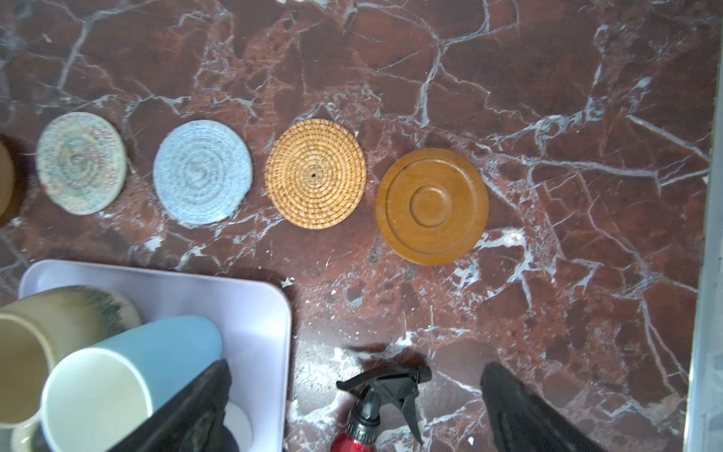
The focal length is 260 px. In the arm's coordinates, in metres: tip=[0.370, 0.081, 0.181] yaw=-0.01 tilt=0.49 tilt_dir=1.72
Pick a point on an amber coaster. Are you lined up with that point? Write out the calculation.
Amber coaster: pixel (433, 201)
Where the gripper would land: (363, 281)
Error right in the picture ≈ 0.070 m
Error up in the picture ≈ 0.077 m
Picture right, in the arm's axes = (cos(yaw), sin(yaw)) = (cos(-0.01), sin(-0.01)) = (1.000, -0.010)
Picture up, in the arm's axes = (-sin(yaw), cos(yaw)) = (0.010, 1.000)
Move = error right · picture right + error up · picture up = 0.070 · (1.000, -0.010) + 0.077 · (0.010, 1.000) = (0.071, 0.076) m
New position = tip + move = (0.370, 0.081) + (0.071, 0.076) = (0.441, 0.157) m
Length of the move = √(0.071² + 0.076²) = 0.104 m
Lined up (within 0.02 m)? 0.104 ≥ 0.02, so no
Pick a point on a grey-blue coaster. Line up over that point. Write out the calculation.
Grey-blue coaster: pixel (202, 165)
Where the gripper would land: (363, 281)
Error right in the picture ≈ -0.173 m
Error up in the picture ≈ 0.116 m
Picture right, in the arm's axes = (cos(yaw), sin(yaw)) = (cos(-0.01), sin(-0.01)) = (1.000, -0.010)
Picture up, in the arm's axes = (-sin(yaw), cos(yaw)) = (0.010, 1.000)
Move = error right · picture right + error up · picture up = -0.173 · (1.000, -0.010) + 0.116 · (0.010, 1.000) = (-0.172, 0.118) m
New position = tip + move = (0.370, 0.081) + (-0.172, 0.118) = (0.198, 0.199) m
Length of the move = √((-0.172)² + 0.118²) = 0.209 m
Already lined up (within 0.02 m)? 0.209 ≥ 0.02, so no
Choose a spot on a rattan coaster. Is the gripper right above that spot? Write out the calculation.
Rattan coaster: pixel (314, 177)
Where the gripper would land: (363, 281)
Error right in the picture ≈ -0.050 m
Error up in the picture ≈ 0.102 m
Picture right, in the arm's axes = (cos(yaw), sin(yaw)) = (cos(-0.01), sin(-0.01)) = (1.000, -0.010)
Picture up, in the arm's axes = (-sin(yaw), cos(yaw)) = (0.010, 1.000)
Move = error right · picture right + error up · picture up = -0.050 · (1.000, -0.010) + 0.102 · (0.010, 1.000) = (-0.049, 0.102) m
New position = tip + move = (0.370, 0.081) + (-0.049, 0.102) = (0.321, 0.183) m
Length of the move = √((-0.049)² + 0.102²) = 0.113 m
Lined up (within 0.02 m)? 0.113 ≥ 0.02, so no
